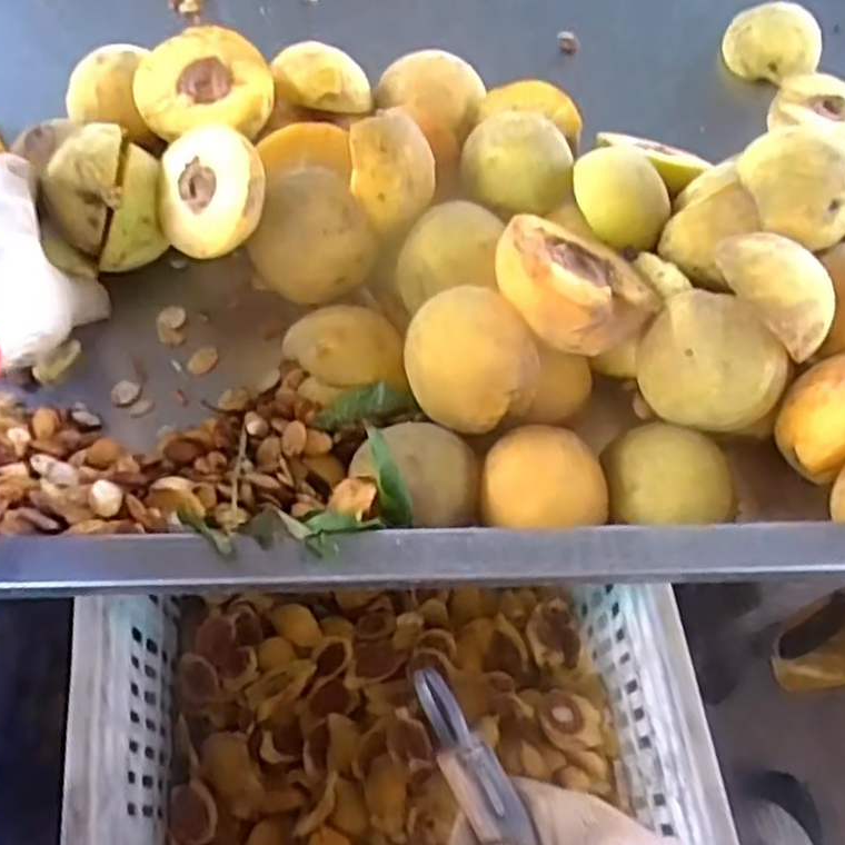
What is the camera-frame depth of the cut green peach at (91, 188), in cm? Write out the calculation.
Edge pixels: (14, 151), (149, 152)
Real size across the view ~ 6.8 cm
Size in pixels = sqrt((149 - 14)**2 + (152 - 151)**2) = 135 px
Focal length ~ 810 px
Depth = focal length * real size / size in pixels = 810 * 6.8 / 135 = 40.8 cm
